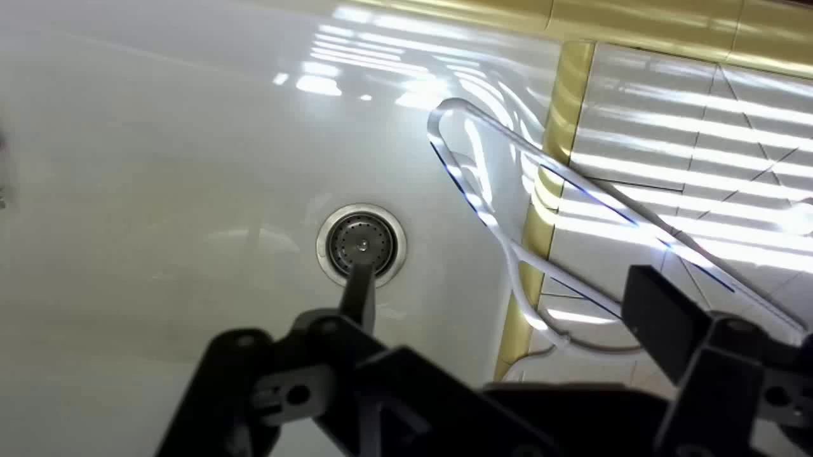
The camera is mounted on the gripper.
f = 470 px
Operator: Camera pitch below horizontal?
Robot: approximately 77°
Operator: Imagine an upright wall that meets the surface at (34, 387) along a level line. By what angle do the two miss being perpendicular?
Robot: approximately 1°
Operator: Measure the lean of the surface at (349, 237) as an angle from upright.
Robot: approximately 89°
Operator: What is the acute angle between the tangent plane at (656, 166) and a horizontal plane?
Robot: approximately 0°
